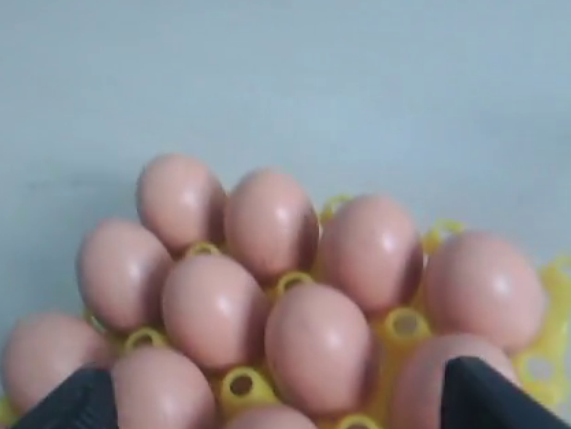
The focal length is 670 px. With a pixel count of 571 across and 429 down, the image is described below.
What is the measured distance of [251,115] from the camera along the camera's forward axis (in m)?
0.43

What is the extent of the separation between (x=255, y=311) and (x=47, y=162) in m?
0.24

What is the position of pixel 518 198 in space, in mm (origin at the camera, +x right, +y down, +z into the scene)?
(118, -8, 348)

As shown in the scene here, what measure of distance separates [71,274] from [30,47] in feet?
0.79

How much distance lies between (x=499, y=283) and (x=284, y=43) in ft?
0.91

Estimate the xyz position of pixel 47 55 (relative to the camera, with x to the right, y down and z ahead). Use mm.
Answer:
(-183, -122, 518)

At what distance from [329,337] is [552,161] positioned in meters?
0.19

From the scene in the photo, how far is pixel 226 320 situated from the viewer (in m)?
0.25

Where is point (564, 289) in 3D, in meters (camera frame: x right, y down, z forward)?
(0.108, 0.029, 0.266)

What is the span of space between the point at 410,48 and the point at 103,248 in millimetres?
253

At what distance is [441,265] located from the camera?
0.25m

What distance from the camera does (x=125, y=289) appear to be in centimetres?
27.5

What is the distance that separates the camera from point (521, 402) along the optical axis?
0.312ft

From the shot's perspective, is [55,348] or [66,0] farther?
[66,0]

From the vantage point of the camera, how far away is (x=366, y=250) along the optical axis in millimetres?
258

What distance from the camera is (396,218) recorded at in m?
0.26

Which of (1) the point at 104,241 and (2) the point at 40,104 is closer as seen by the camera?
(1) the point at 104,241

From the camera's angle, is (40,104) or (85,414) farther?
(40,104)

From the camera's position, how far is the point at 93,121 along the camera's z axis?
45.6cm

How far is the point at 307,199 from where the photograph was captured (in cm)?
28.8

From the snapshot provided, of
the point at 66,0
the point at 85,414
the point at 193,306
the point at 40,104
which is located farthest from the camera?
the point at 66,0

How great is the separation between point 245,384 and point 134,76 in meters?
0.29

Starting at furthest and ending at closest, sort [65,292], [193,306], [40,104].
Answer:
[40,104], [65,292], [193,306]
